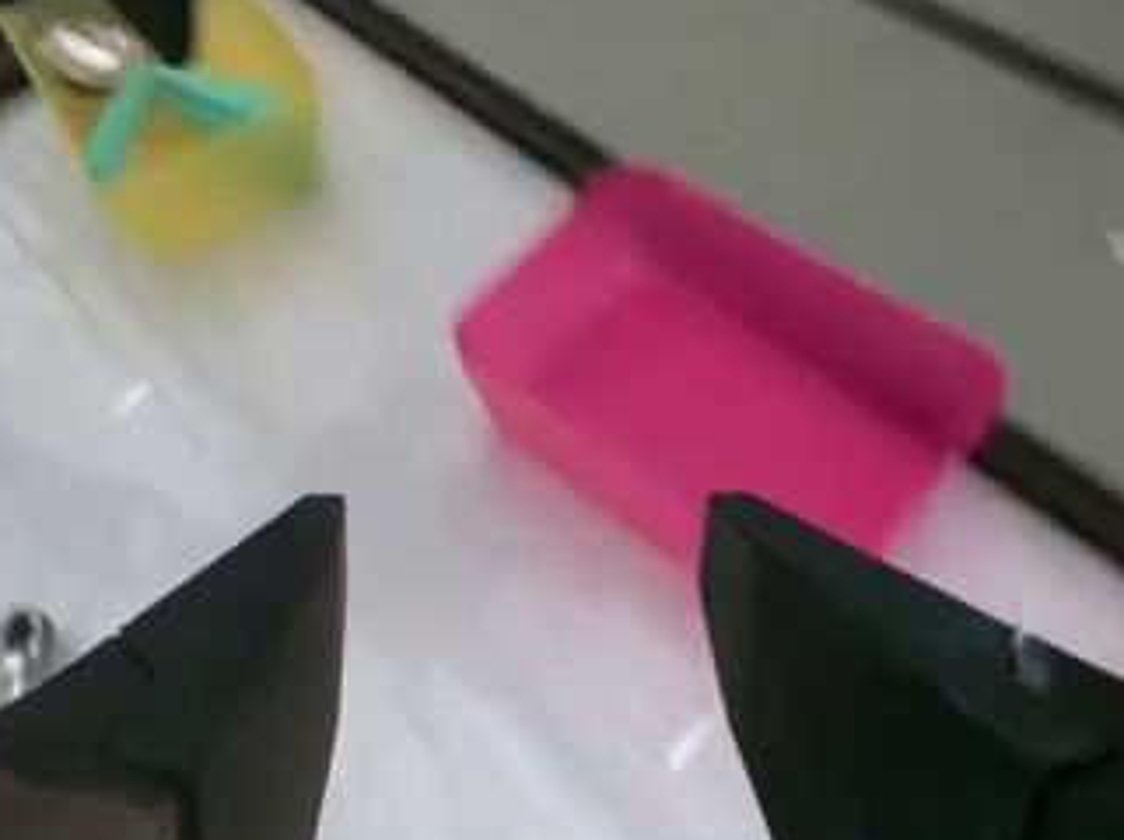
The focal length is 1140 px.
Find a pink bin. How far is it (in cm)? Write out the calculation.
Pixel: (698, 369)
Edge pixels: (509, 275), (917, 499)
Span in pixels = √((917 - 509)² + (499 - 275)²) = 465 px
Real span ≈ 19.1 cm
Depth = focal length · real span / span in pixels = 1140 · 19.1 / 465 = 46.8 cm
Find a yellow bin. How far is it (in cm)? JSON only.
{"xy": [201, 183], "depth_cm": 56.4}
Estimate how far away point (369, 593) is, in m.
0.476
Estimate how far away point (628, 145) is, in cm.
176.2
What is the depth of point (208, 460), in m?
0.525
